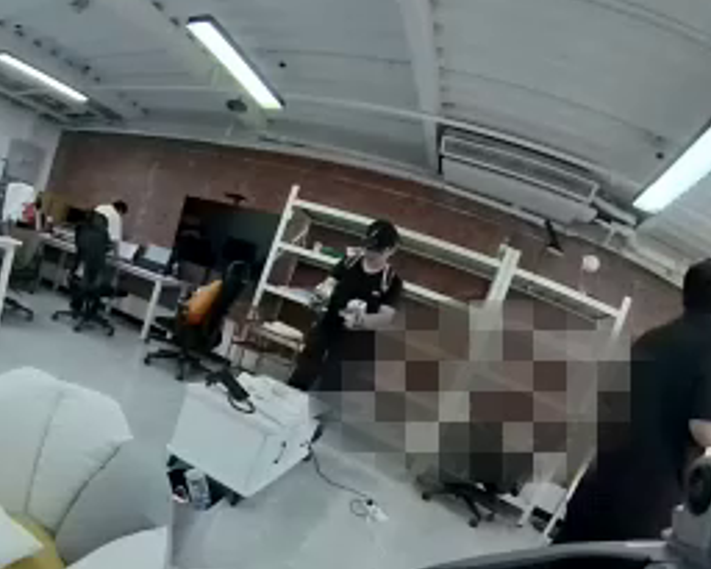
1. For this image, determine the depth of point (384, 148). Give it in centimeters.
466.3 cm
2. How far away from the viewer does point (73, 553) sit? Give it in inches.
25.7 in
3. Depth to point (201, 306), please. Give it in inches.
131.1 in
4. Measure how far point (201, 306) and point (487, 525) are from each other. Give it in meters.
2.805 m
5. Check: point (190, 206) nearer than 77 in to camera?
no
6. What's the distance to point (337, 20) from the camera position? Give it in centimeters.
295.3 cm
